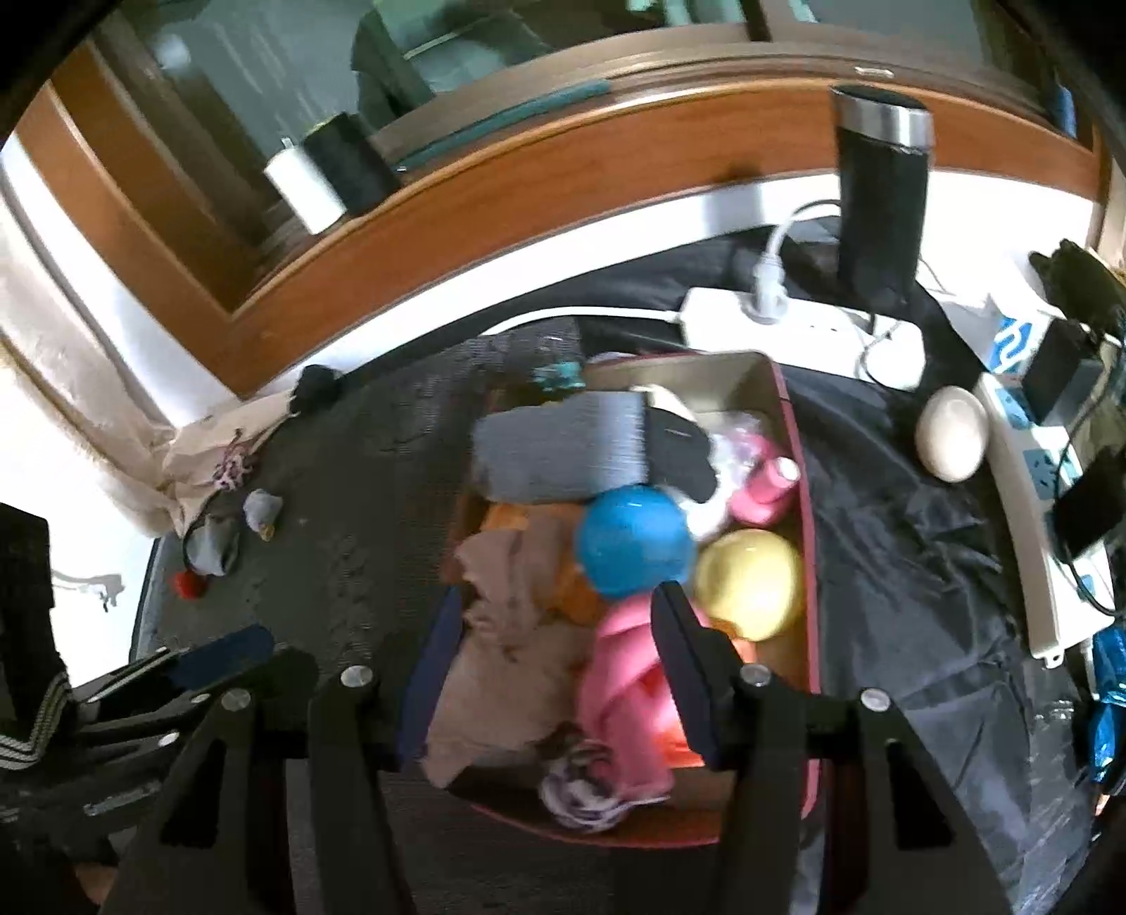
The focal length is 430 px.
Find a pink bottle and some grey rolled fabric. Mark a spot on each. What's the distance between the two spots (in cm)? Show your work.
Pink bottle: at (770, 486), depth ~ 18.0 cm
Grey rolled fabric: at (556, 450), depth ~ 18.4 cm
Offset in the image plane ~ 9.9 cm
Depth offset = 18.4 - 18.0 = 0.4 cm
Distance = sqrt(offset in the image plane**2 + depth offset**2) = sqrt(9.9**2 + 0.4**2) = 9.9 cm
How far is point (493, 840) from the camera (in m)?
0.18
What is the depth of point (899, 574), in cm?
17.5
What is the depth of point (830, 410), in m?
0.24
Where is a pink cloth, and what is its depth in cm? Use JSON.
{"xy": [626, 675], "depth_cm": 14.2}
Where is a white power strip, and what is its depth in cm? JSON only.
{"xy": [794, 317], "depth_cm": 25.2}
